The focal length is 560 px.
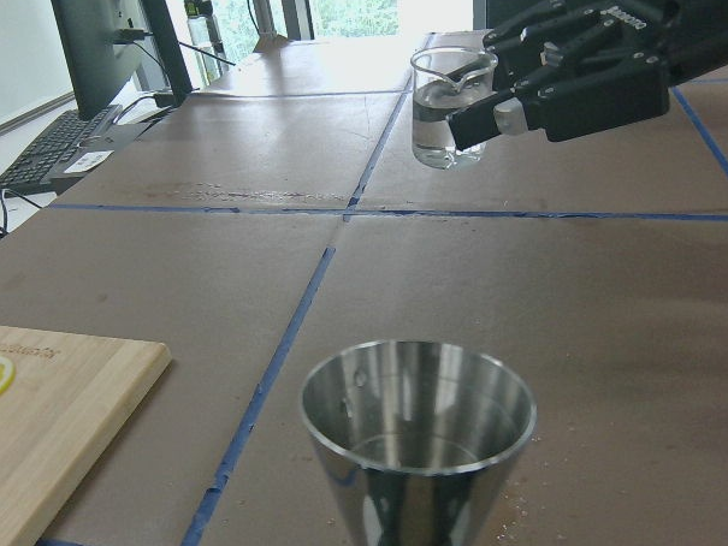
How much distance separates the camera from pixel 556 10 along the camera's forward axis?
0.319 m

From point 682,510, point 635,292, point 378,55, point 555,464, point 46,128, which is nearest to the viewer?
point 682,510

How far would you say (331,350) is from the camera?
0.435 metres

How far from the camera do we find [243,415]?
0.390m

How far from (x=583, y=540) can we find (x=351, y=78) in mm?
891

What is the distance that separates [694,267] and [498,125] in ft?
0.971

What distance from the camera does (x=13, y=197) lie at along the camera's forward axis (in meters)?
0.997

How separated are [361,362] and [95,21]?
0.906 m

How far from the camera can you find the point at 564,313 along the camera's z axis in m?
0.440

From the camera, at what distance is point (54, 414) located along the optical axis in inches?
15.18

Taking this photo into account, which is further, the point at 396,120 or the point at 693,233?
the point at 396,120

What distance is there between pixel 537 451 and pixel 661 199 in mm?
348

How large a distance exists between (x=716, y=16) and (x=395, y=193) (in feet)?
1.293

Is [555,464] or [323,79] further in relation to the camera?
[323,79]

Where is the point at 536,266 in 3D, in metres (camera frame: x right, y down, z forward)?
(0.152, -0.006, 0.495)

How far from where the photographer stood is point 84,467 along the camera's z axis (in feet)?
1.174

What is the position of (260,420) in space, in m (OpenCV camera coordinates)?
(-0.071, 0.102, 0.384)

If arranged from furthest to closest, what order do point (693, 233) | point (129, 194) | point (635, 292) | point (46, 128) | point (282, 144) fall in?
point (46, 128) > point (282, 144) > point (129, 194) > point (693, 233) > point (635, 292)

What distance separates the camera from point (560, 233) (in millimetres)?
533

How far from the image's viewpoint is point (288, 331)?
460mm

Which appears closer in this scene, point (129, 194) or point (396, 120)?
point (129, 194)

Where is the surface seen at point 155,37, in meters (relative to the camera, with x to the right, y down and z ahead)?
(-0.389, -0.440, 1.051)

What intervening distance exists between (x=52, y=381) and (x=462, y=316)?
12.42 inches
